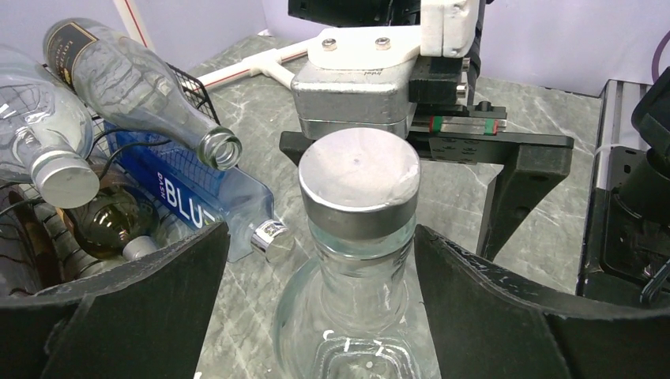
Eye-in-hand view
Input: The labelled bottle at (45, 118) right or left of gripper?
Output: left
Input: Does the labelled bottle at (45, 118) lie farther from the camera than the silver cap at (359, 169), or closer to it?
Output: farther
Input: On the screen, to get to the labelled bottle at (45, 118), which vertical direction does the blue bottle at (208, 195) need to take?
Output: up
